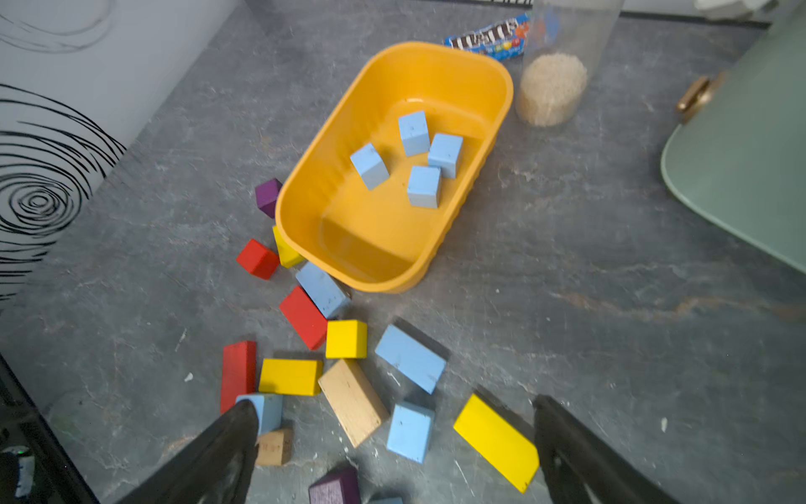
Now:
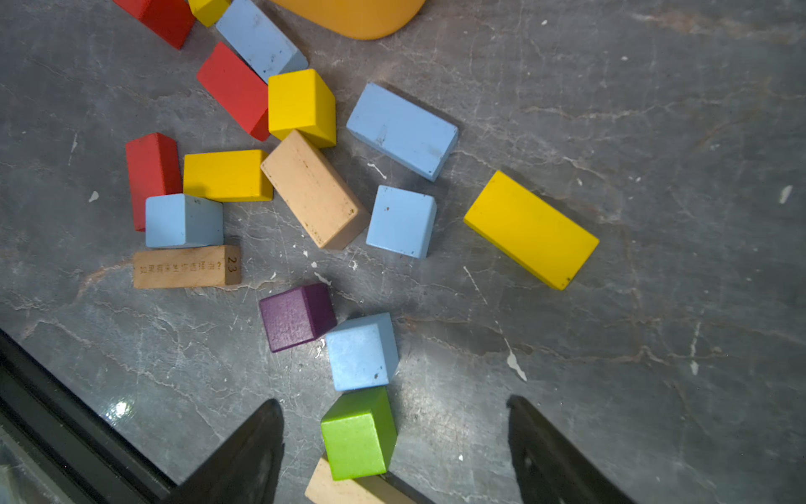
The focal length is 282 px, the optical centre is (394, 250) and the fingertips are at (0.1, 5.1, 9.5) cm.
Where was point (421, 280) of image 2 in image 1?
[425, 470]
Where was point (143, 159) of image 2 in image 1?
[235, 359]
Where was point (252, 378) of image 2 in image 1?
out of view
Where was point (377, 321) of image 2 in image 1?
out of view
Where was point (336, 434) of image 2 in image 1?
out of view
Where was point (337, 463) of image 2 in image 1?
out of view
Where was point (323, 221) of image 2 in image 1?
[357, 427]
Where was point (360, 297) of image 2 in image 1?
[379, 481]
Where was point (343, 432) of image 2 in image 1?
out of view
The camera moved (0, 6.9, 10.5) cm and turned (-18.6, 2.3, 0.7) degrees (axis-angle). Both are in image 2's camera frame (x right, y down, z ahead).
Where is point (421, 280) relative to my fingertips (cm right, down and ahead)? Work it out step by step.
Same point in image 1: (425, 470)
Lens distortion: small, but non-square pixels can throw off triangulation
Depth by eye ≈ 17.0 cm
Right of the camera = (x − centre x) × depth / focal length = (421 − 394) × 17.0 / 282 = 1.6 cm
Down from the camera = (y − centre y) × depth / focal length = (280 − 250) × 17.0 / 282 = 1.8 cm
From the fingertips = (right, down, depth) − fingertips = (1.6, 1.8, 17.0) − (0.1, 5.1, 9.5) = (1.5, -3.3, 7.5) cm
Between the fingers? no
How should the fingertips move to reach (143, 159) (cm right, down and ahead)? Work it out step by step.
Same point in image 1: (235, 359)
Lens distortion: small, but non-square pixels can throw off triangulation
Depth by eye ≈ 19.6 cm
Right of the camera ≈ -17.5 cm
Down from the camera ≈ -5.9 cm
From the fingertips = (right, down, depth) − fingertips = (-17.5, -5.9, 19.6) − (0.1, 5.1, 9.5) = (-17.6, -11.0, 10.1) cm
Between the fingers? no
